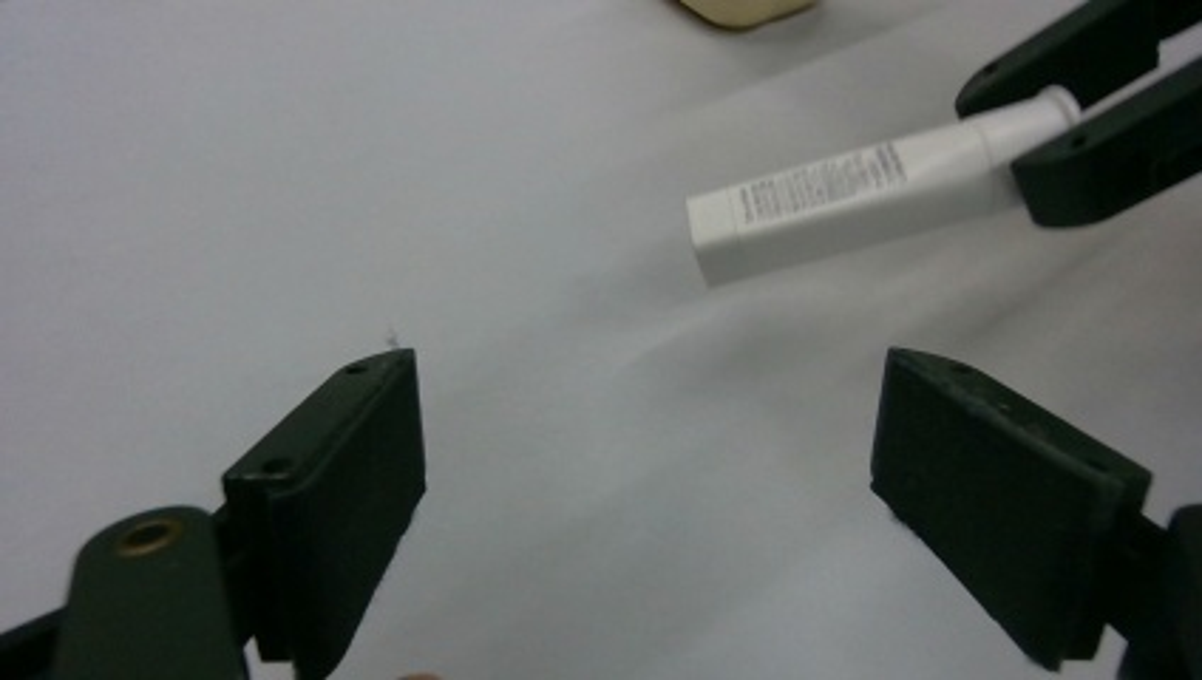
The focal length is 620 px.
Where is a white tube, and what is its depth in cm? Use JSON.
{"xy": [928, 179], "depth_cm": 14.2}
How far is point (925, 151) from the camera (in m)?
0.143
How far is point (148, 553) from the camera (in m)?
0.061
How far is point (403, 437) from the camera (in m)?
0.091
